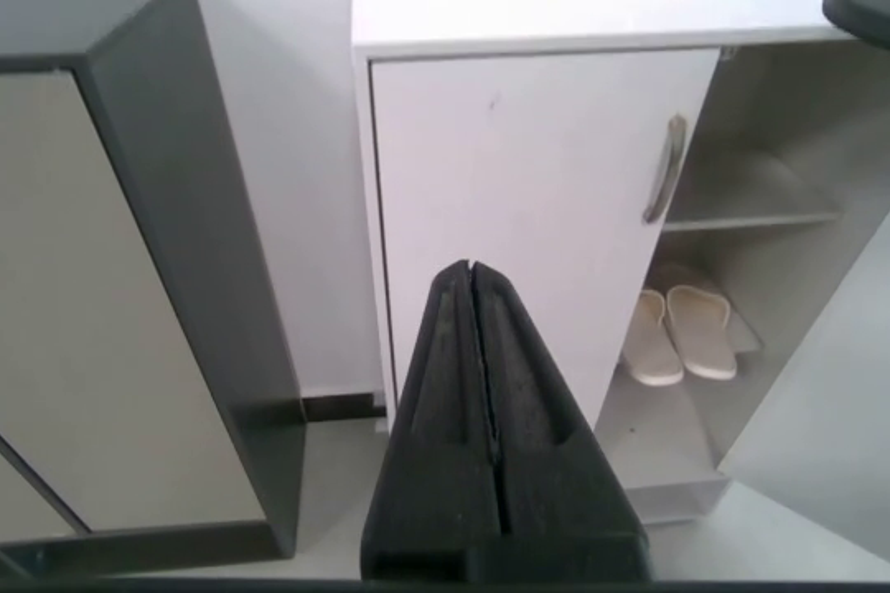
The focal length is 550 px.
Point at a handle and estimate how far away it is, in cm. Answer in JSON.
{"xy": [676, 126], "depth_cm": 39.1}
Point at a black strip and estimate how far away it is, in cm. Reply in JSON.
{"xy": [38, 480], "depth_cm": 62.5}
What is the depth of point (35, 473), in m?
0.618
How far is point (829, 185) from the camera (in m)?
0.555
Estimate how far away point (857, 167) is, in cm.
51.9
